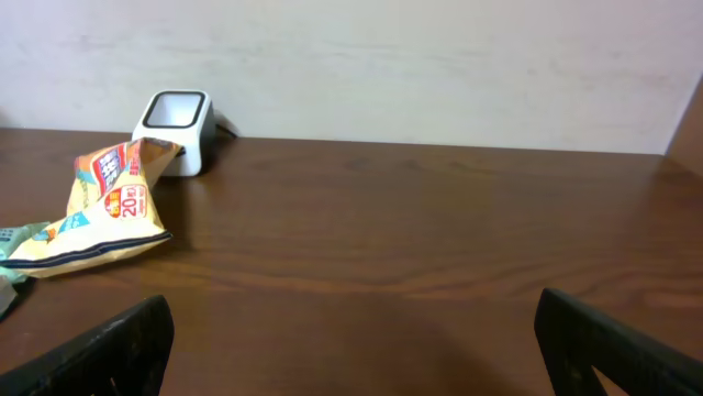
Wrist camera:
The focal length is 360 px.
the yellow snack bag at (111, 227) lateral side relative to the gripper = Left.
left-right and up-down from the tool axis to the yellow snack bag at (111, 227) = 20.5 centimeters left and 7.9 centimeters down.
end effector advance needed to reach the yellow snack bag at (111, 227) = 19.2 centimeters.
